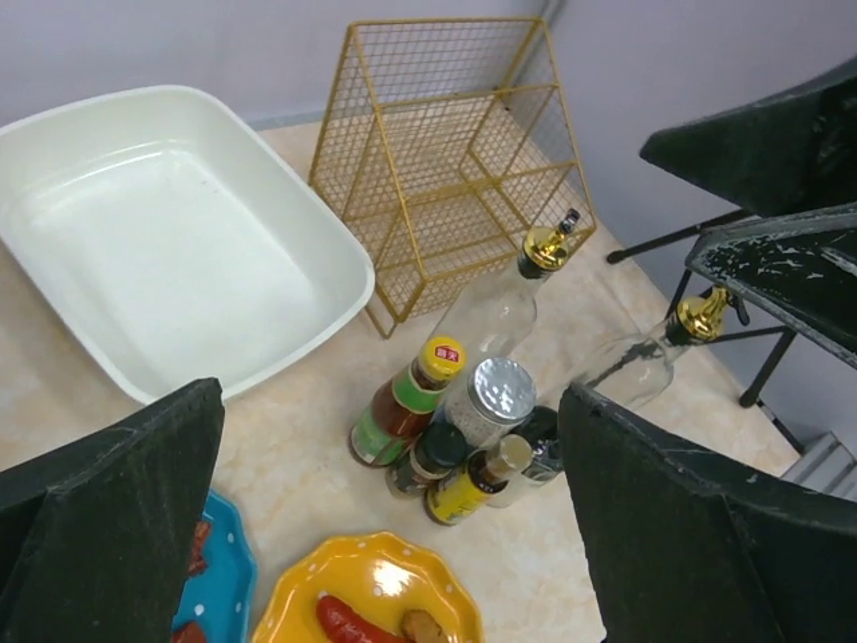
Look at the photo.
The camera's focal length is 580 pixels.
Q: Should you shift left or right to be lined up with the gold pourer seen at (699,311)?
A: right
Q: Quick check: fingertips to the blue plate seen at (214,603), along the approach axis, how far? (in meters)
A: 0.042m
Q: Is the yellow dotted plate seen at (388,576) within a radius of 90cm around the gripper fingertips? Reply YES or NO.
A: YES
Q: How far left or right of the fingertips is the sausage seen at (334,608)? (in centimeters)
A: left: 4.0cm
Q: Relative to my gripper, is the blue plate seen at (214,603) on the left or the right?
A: left
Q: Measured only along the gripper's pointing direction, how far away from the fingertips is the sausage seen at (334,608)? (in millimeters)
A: 39mm
